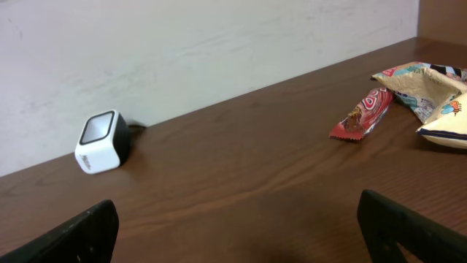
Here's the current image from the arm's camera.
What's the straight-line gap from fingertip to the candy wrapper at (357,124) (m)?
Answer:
It's 0.320 m.
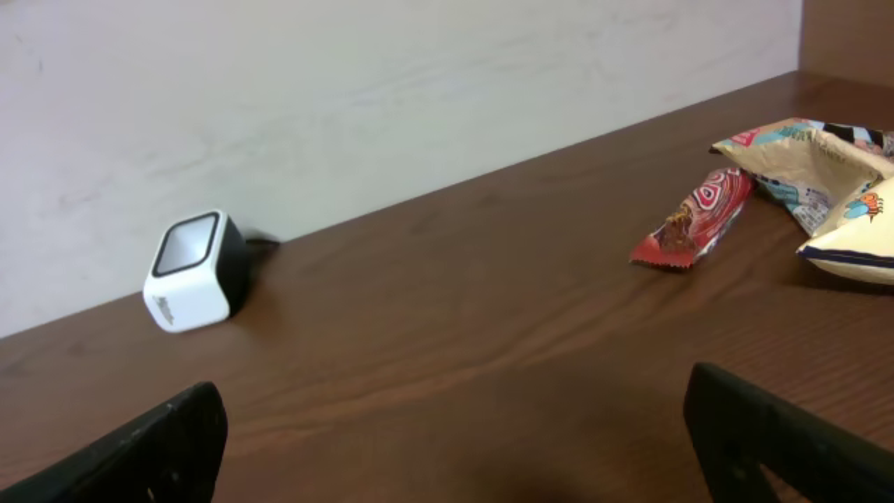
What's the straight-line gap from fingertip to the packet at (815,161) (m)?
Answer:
It's 0.360 m.
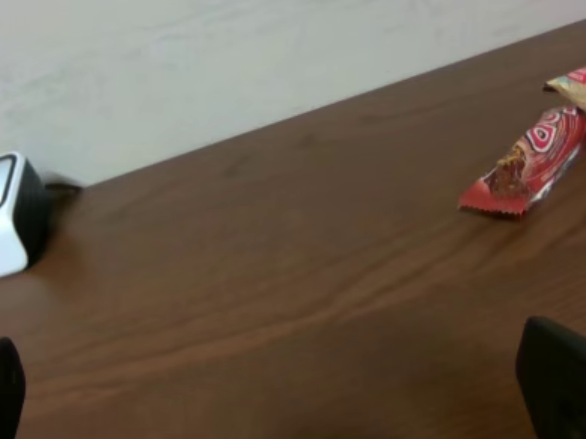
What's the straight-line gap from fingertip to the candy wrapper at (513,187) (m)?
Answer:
It's 0.314 m.
